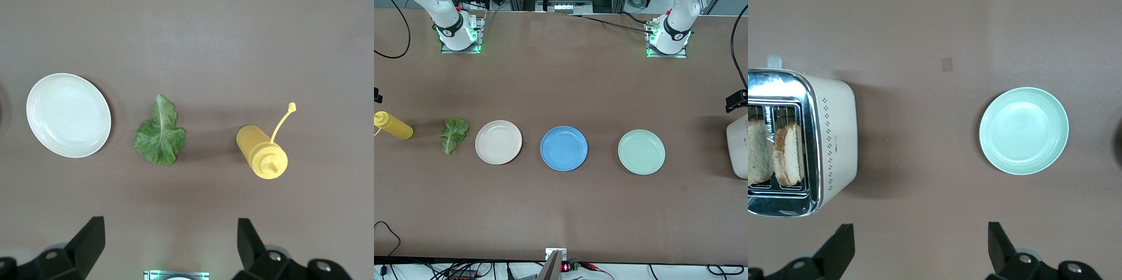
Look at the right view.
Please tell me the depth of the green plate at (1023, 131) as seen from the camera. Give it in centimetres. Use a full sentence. The green plate at (1023, 131) lies at roughly 52.1 centimetres from the camera.
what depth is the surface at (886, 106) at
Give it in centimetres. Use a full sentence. Measured from the camera, the surface at (886, 106) is 52.8 centimetres away.
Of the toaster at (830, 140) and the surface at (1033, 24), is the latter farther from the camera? Yes
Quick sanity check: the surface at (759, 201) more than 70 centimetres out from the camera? No
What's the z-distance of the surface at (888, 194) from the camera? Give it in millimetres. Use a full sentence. The distance between the lens and the surface at (888, 194) is 568 millimetres.
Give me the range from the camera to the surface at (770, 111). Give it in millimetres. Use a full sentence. Looking through the camera, the surface at (770, 111) is about 355 millimetres away.
